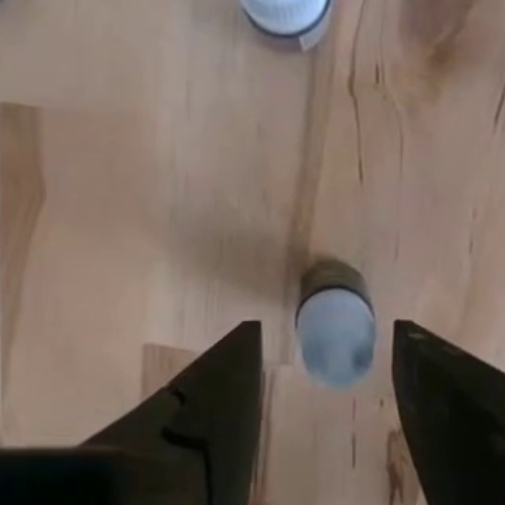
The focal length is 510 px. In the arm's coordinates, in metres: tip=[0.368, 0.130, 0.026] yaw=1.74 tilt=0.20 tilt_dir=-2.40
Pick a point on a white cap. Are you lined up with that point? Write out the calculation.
White cap: pixel (337, 346)
Spot straight below the gripper: (333, 340)
Error right in the image ~ 0.001 m
Error up in the image ~ 0.001 m
Image right, in the arm's axes = (cos(yaw), sin(yaw)) = (cos(1.74), sin(1.74)) = (-0.168, 0.986)
Image up, in the arm's axes = (-sin(yaw), cos(yaw)) = (-0.986, -0.168)
Move = error right * image right + error up * image up = 0.001 * (-0.168, 0.986) + 0.001 * (-0.986, -0.168) = (-0.001, 0.001) m
Goal = tip + move = (0.368, 0.130) + (-0.001, 0.001) = (0.367, 0.131) m
Length of the move = sqrt((-0.001)**2 + 0.001**2) = 0.001 m
Lined up (within 0.02 m)? 0.001 < 0.02, so yes
